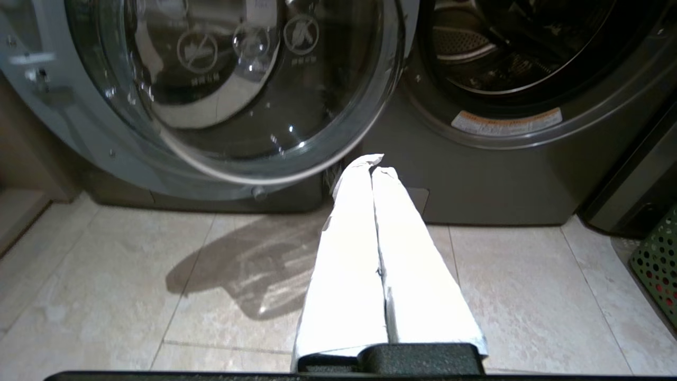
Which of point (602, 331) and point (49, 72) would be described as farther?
point (602, 331)

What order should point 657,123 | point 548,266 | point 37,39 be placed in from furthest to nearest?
point 548,266 → point 657,123 → point 37,39

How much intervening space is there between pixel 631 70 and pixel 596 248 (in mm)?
516

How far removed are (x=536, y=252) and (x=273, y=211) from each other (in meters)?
0.761

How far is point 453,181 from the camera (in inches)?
34.69

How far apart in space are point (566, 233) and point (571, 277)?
0.516 ft

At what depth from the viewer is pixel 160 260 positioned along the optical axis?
896 mm

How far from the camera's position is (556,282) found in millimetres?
899

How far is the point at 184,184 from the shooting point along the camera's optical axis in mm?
548

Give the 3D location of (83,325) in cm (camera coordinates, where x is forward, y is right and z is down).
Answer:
(76.9, -57.7, 29.0)

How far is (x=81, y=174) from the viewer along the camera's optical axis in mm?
908

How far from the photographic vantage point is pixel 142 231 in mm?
957

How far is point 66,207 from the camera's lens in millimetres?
1002

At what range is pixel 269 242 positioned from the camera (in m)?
0.953

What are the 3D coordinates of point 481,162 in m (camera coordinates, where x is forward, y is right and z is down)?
(0.837, 0.349, -0.085)

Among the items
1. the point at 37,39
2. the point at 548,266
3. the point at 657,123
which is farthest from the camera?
the point at 548,266

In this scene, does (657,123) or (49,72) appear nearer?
(49,72)

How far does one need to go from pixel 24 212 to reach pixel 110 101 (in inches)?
30.90

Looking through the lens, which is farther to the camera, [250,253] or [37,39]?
[250,253]

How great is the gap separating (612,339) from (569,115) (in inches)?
21.11

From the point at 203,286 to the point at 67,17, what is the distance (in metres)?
0.652

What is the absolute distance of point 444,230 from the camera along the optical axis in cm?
100.5

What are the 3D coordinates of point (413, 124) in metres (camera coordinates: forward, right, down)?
(0.764, 0.166, -0.163)
